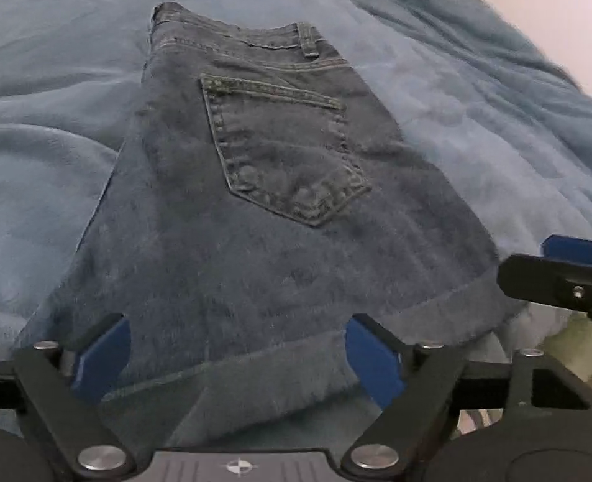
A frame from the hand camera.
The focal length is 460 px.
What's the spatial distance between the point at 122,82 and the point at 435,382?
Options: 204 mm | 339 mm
339 mm

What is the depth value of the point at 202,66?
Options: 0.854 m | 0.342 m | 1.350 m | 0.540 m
0.342 m

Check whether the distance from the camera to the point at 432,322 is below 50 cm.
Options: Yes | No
Yes

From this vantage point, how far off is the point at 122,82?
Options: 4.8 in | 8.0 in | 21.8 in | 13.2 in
13.2 in

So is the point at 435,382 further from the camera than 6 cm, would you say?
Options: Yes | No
Yes

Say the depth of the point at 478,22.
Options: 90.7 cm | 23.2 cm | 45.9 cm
90.7 cm

